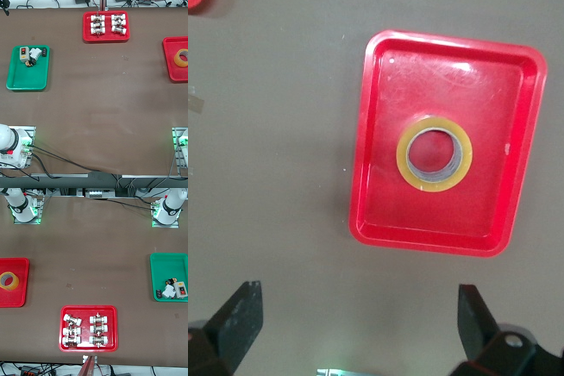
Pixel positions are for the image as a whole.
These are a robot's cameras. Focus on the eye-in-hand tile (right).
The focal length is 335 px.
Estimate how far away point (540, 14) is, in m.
0.485
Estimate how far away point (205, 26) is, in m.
0.496
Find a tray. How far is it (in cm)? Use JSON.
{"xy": [392, 215], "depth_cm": 56.3}
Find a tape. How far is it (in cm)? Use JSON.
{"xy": [434, 155], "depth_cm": 53.7}
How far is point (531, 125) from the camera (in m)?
0.495
